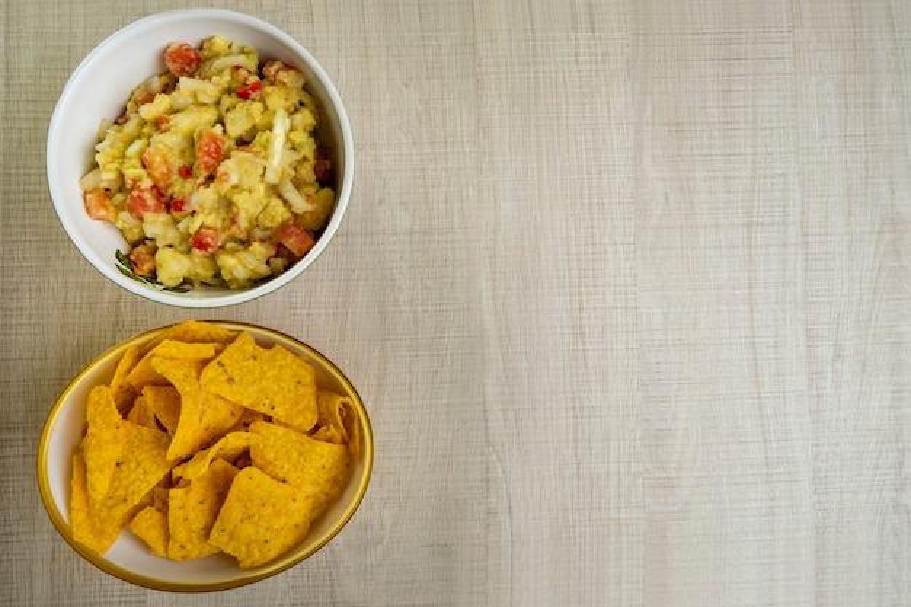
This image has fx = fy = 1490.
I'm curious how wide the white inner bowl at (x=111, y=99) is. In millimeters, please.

155 mm

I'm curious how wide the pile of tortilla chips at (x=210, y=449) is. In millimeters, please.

150 mm

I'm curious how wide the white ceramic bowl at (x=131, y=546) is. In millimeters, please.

138 mm

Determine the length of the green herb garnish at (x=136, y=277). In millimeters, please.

42 mm

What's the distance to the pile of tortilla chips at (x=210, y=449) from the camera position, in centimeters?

77.4 cm

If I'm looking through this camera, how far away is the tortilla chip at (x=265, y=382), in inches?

30.5 in

